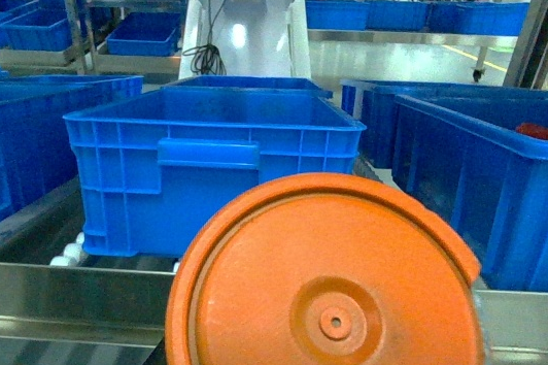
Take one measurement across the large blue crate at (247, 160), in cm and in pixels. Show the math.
True size ≈ 30.3 cm
Endpoints: (81, 185), (356, 144)
Size in the image = √((356 − 81)² + (185 − 144)²) = 278 px
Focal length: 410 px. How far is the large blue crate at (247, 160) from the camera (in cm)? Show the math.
Distance = focal length × true size ÷ size in the image = 410 × 30.3 ÷ 278 = 44.7 cm
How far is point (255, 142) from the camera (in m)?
0.421
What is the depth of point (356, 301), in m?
0.064
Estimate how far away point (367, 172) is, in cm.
82.0
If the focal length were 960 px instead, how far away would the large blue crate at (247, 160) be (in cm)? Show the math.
Distance = focal length × true size ÷ size in the image = 960 × 30.3 ÷ 278 = 104.6 cm
